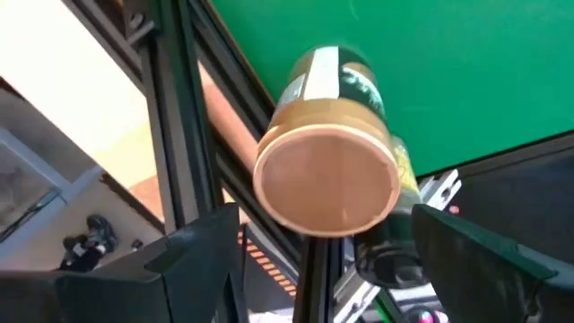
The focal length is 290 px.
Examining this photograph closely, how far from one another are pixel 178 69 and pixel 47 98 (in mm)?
194

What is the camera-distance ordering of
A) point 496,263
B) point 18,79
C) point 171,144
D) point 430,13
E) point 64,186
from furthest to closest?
point 64,186 > point 18,79 > point 430,13 > point 171,144 > point 496,263

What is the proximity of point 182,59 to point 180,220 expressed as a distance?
0.259 feet

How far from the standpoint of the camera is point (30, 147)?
1.322 metres

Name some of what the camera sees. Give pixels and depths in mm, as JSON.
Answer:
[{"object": "dark-lidded jar", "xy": [385, 257], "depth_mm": 149}, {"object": "tan-lidded spice jar", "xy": [327, 180], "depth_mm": 118}]

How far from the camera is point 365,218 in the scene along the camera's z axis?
0.124 meters

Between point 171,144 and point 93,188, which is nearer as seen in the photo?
point 171,144

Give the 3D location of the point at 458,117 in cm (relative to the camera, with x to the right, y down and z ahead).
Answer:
(12.5, -3.5, 21.4)

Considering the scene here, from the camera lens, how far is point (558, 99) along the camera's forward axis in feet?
0.643

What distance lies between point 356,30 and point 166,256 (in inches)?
6.98

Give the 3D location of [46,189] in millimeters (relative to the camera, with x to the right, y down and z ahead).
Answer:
(-1172, 121, 1383)

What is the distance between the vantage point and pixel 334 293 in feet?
0.670

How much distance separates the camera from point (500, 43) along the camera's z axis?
0.590 ft

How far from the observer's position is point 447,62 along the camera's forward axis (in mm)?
191

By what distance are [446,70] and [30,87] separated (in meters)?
0.331

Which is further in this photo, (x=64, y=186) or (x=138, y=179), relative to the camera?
(x=64, y=186)

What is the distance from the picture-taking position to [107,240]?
62.61 inches

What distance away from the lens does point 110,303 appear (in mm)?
40
